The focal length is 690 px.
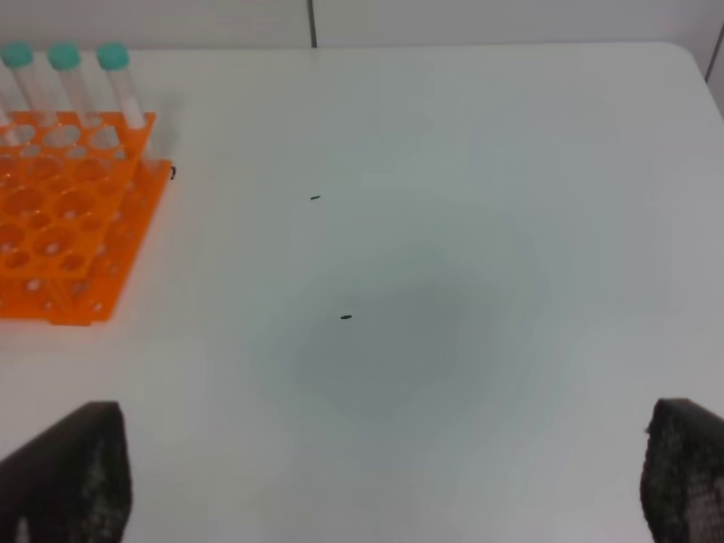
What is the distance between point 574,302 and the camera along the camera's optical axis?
0.473 metres

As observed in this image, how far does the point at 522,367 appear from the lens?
44.1 centimetres

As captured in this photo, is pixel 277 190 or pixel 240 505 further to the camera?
pixel 277 190

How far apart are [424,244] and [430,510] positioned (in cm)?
20.1

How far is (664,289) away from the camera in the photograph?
1.573 feet

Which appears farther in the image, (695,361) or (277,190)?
(277,190)

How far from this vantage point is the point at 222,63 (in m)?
0.687

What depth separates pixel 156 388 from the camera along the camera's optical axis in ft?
1.440

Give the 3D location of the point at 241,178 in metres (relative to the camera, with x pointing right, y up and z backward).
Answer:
(-0.101, 0.078, -0.569)

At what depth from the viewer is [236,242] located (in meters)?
0.520

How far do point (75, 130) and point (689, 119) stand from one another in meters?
0.509

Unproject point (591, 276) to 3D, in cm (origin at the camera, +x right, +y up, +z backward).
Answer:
(16.0, -0.3, -48.8)

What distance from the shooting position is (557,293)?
18.86 inches

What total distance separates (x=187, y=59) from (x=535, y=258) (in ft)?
1.350

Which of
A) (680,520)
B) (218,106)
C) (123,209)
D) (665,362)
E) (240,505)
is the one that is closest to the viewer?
(680,520)

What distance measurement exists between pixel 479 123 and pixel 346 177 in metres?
0.133

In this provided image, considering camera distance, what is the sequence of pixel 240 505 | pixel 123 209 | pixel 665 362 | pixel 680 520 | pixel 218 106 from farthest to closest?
pixel 218 106, pixel 123 209, pixel 665 362, pixel 240 505, pixel 680 520

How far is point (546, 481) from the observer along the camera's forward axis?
39.1cm

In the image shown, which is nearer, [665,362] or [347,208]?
[665,362]

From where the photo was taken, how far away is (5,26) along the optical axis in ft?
2.359

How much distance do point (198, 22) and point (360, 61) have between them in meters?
0.172

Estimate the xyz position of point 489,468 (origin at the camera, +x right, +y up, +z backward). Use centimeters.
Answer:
(7.2, -11.3, -39.7)

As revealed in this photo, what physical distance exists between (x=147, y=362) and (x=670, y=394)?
1.082ft
